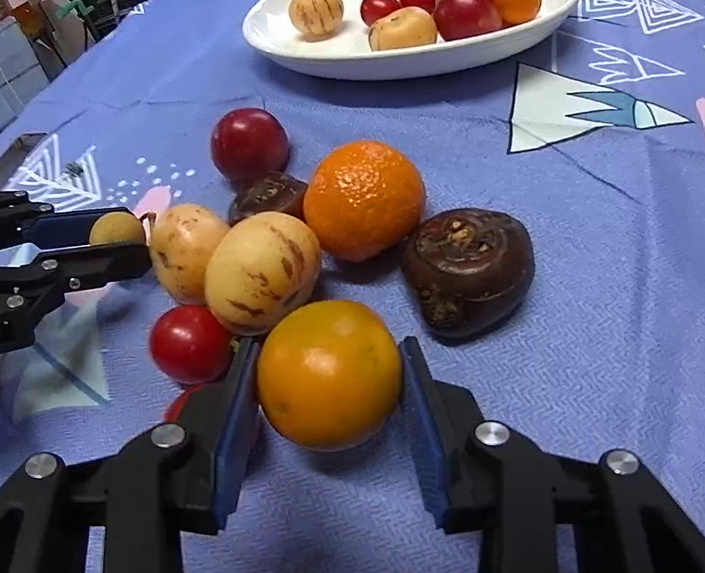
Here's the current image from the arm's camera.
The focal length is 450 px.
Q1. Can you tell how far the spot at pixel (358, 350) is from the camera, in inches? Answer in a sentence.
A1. From the lens, the spot at pixel (358, 350) is about 4.3 in away.

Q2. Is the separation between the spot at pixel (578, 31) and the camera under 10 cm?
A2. No.

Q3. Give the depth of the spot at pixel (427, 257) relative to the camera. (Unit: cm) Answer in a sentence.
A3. Relative to the camera, the spot at pixel (427, 257) sits at a depth of 14.6 cm.

